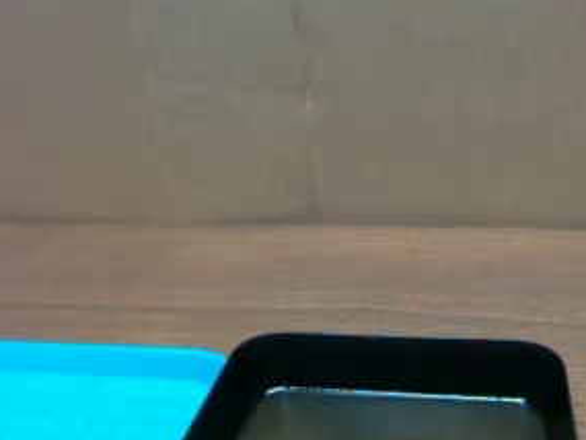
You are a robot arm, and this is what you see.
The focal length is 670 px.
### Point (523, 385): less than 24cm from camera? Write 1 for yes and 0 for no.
0

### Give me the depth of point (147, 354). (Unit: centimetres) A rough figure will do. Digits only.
45

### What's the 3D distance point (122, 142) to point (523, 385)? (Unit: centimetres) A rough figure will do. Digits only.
46

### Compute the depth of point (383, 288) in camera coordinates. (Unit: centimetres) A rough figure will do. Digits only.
52

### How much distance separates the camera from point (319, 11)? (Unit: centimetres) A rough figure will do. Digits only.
58

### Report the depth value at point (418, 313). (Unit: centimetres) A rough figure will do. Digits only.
48

